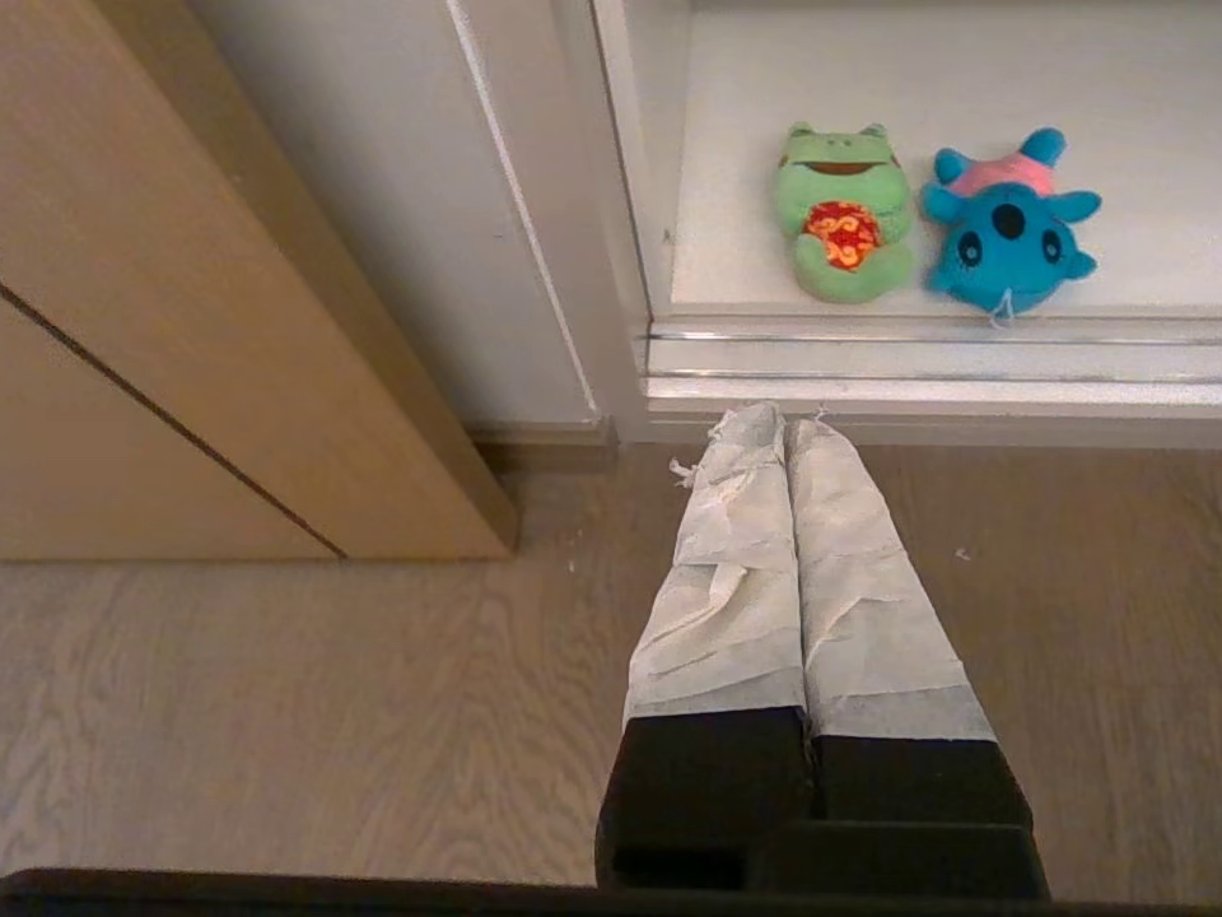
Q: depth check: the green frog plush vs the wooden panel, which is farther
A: green frog plush
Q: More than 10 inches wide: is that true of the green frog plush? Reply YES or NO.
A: NO
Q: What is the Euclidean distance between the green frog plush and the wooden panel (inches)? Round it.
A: 22
